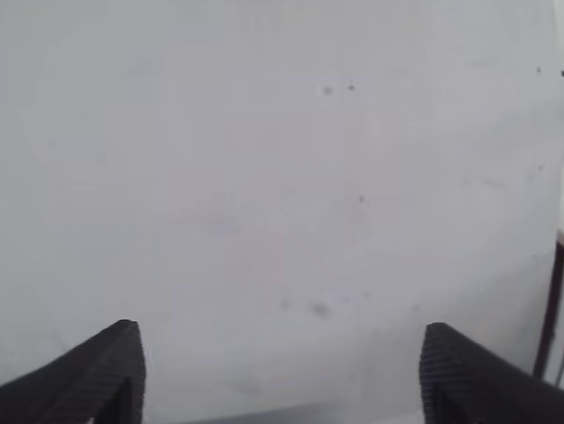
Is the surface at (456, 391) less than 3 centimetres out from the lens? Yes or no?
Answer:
no
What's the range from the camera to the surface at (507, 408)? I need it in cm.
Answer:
~6.0 centimetres
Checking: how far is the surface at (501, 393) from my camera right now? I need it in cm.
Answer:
~6.3 centimetres
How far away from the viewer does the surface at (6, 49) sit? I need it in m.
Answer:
~0.301 metres
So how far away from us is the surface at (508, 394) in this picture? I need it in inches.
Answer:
~2.4 inches
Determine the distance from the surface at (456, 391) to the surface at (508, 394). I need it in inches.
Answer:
~0.8 inches
